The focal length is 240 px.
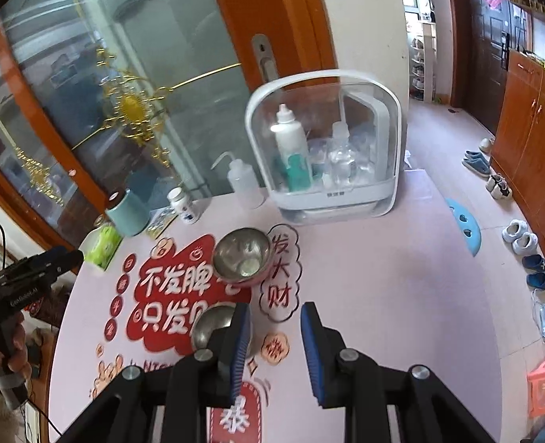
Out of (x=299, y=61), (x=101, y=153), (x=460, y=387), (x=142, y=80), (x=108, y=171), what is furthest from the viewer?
(x=108, y=171)

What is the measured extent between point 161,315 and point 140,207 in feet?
1.188

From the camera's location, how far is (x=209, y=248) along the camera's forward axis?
55.9 cm

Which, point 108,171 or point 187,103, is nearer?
point 187,103

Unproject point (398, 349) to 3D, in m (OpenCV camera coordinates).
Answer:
(0.207, 0.204, 0.314)

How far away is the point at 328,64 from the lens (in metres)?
0.398

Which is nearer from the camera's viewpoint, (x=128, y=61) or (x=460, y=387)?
(x=460, y=387)

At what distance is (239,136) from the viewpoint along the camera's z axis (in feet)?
1.935

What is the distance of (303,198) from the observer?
0.441 m

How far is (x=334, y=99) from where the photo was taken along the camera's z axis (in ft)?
1.179

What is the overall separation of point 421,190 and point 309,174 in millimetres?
299

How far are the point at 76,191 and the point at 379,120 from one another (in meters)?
1.452

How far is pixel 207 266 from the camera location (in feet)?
1.731

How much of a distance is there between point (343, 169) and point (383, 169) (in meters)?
0.072

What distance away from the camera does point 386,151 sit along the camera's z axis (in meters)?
0.371

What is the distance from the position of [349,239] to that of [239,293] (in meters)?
0.249

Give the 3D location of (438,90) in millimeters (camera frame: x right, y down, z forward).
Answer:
(2003, -1671, 2127)

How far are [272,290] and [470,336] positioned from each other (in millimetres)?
390

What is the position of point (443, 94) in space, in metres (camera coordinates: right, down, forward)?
(2.088, -1.647, 2.132)

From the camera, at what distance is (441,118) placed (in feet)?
6.396

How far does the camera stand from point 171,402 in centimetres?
4.9

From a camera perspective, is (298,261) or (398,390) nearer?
(398,390)

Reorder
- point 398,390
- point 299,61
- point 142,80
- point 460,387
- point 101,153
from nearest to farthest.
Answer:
point 398,390 < point 460,387 < point 299,61 < point 142,80 < point 101,153
